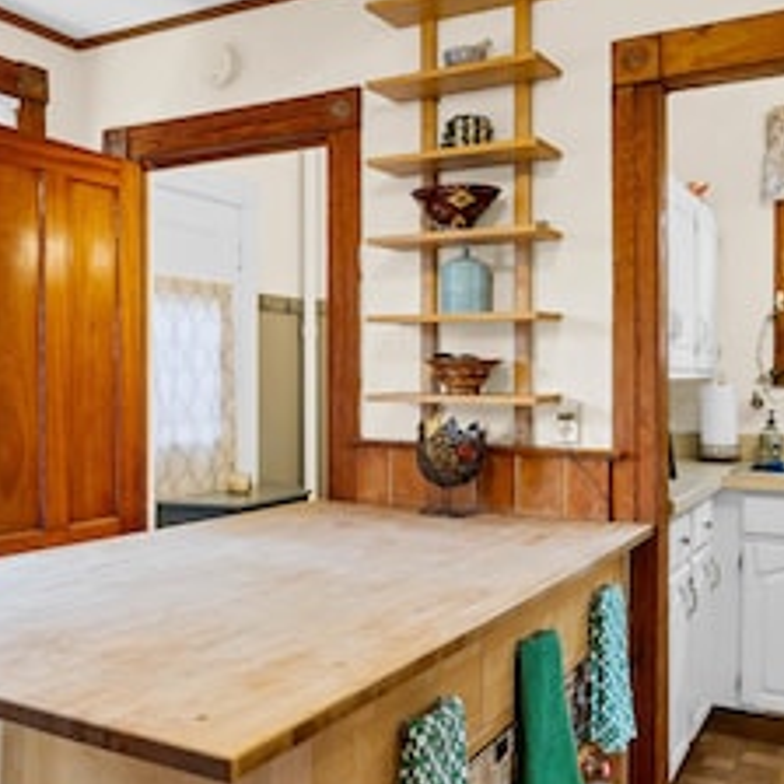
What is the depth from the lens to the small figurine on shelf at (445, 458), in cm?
274.0
